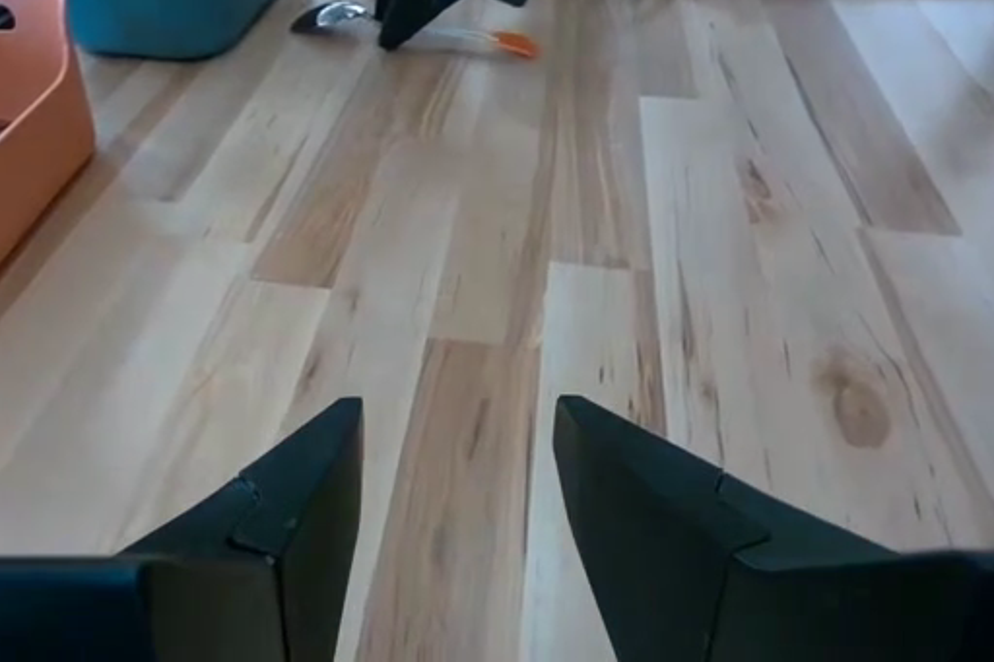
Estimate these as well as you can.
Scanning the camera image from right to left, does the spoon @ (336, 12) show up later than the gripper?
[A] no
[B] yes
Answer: [B] yes
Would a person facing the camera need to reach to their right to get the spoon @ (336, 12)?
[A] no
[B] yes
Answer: [B] yes
